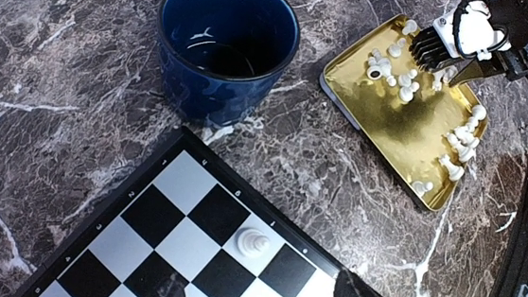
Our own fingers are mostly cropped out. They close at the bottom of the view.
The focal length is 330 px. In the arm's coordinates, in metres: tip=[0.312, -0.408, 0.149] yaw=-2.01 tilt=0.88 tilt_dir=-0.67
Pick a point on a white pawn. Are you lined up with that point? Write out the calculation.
White pawn: pixel (455, 170)
Spot straight below the gripper: (212, 274)
Gap right in the image ≈ 0.235 m
Gap up in the image ≈ 0.079 m
Image right, in the arm's axes = (cos(yaw), sin(yaw)) = (cos(-2.01), sin(-2.01)) = (-0.425, -0.905)
Image up, in the arm's axes = (-sin(yaw), cos(yaw)) = (0.905, -0.425)
Move = gap right × image right + gap up × image up = 0.235 × (-0.425, -0.905) + 0.079 × (0.905, -0.425) = (-0.028, -0.246) m
Goal = tip + move = (0.312, -0.408) + (-0.028, -0.246) = (0.284, -0.654) m
Length of the move = √((-0.028)² + (-0.246)²) = 0.248 m
Lined up (within 0.02 m)? 0.248 ≥ 0.02, so no
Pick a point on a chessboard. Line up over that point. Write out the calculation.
Chessboard: pixel (171, 221)
Spot straight below the gripper: (212, 274)
Gap right in the image ≈ -0.028 m
Gap up in the image ≈ 0.034 m
Image right, in the arm's axes = (cos(yaw), sin(yaw)) = (cos(-2.01), sin(-2.01)) = (-0.425, -0.905)
Image up, in the arm's axes = (-sin(yaw), cos(yaw)) = (0.905, -0.425)
Move = gap right × image right + gap up × image up = -0.028 × (-0.425, -0.905) + 0.034 × (0.905, -0.425) = (0.043, 0.011) m
Goal = tip + move = (0.312, -0.408) + (0.043, 0.011) = (0.355, -0.397) m
Length of the move = √(0.043² + 0.011²) = 0.044 m
Lined up before the move (within 0.02 m)? 0.044 ≥ 0.02, so no
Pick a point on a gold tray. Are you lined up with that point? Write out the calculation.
Gold tray: pixel (409, 131)
Spot straight below the gripper: (212, 274)
Gap right in the image ≈ 0.191 m
Gap up in the image ≈ 0.123 m
Image right, in the arm's axes = (cos(yaw), sin(yaw)) = (cos(-2.01), sin(-2.01)) = (-0.425, -0.905)
Image up, in the arm's axes = (-sin(yaw), cos(yaw)) = (0.905, -0.425)
Move = gap right × image right + gap up × image up = 0.191 × (-0.425, -0.905) + 0.123 × (0.905, -0.425) = (0.030, -0.225) m
Goal = tip + move = (0.312, -0.408) + (0.030, -0.225) = (0.342, -0.633) m
Length of the move = √(0.030² + (-0.225)²) = 0.227 m
Lined up (within 0.02 m)? 0.227 ≥ 0.02, so no
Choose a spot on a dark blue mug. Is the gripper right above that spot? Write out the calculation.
Dark blue mug: pixel (228, 30)
Spot straight below the gripper: (212, 274)
Gap right in the image ≈ 0.003 m
Gap up in the image ≈ 0.182 m
Image right, in the arm's axes = (cos(yaw), sin(yaw)) = (cos(-2.01), sin(-2.01)) = (-0.425, -0.905)
Image up, in the arm's axes = (-sin(yaw), cos(yaw)) = (0.905, -0.425)
Move = gap right × image right + gap up × image up = 0.003 × (-0.425, -0.905) + 0.182 × (0.905, -0.425) = (0.163, -0.080) m
Goal = tip + move = (0.312, -0.408) + (0.163, -0.080) = (0.475, -0.488) m
Length of the move = √(0.163² + (-0.080)²) = 0.182 m
Lined up (within 0.02 m)? 0.182 ≥ 0.02, so no
